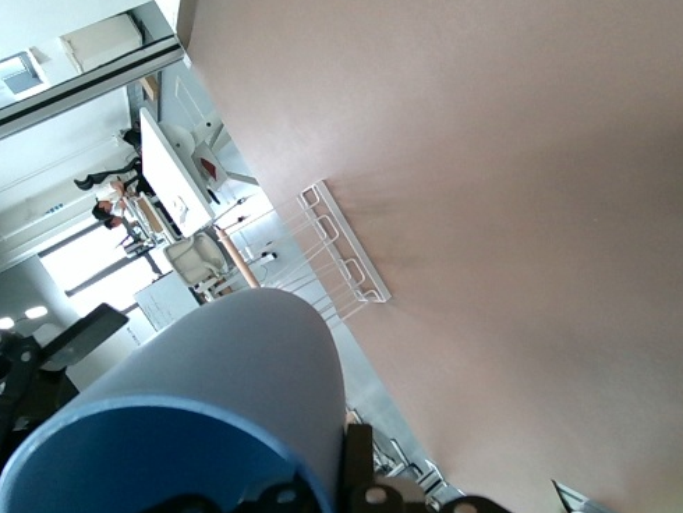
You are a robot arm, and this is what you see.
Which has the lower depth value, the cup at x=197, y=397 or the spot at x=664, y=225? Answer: The cup at x=197, y=397.
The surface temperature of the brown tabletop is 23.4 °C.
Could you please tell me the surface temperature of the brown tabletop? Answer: 23.4 °C
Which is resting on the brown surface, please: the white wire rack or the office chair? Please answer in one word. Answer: Rack
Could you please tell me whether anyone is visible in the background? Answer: Yes, there are people in the background.
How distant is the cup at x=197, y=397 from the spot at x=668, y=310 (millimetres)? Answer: 408 mm.
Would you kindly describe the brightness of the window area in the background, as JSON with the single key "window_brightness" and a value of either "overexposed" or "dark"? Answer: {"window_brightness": "overexposed"}
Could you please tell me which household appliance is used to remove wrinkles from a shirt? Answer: A clothes iron
